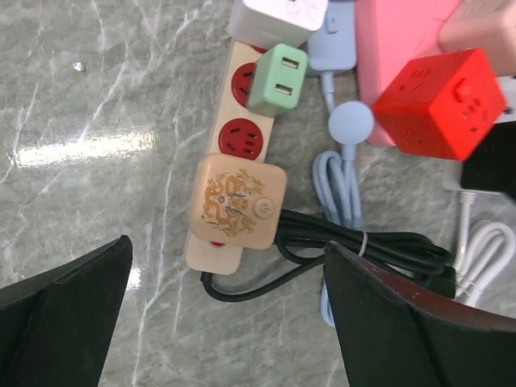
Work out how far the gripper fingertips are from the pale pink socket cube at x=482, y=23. About 259 mm.
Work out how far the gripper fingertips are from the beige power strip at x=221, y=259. About 134 mm.
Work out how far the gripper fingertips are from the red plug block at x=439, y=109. About 186 mm.
